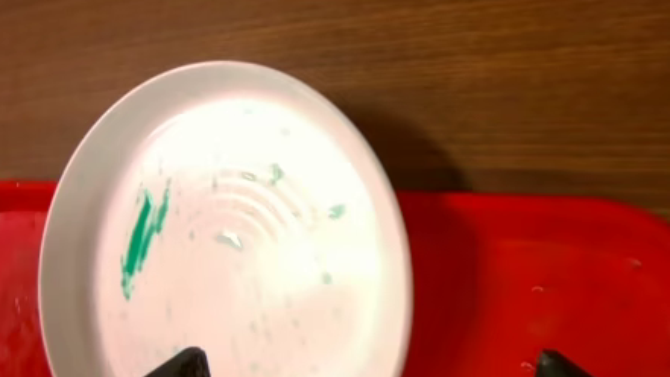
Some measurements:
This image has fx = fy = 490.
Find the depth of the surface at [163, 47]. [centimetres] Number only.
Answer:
29
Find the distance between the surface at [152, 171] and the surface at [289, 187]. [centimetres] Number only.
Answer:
7
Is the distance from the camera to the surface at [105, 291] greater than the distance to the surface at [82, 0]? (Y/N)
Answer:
N.
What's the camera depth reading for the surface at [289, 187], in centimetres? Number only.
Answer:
21
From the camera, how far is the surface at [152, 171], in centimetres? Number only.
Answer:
24
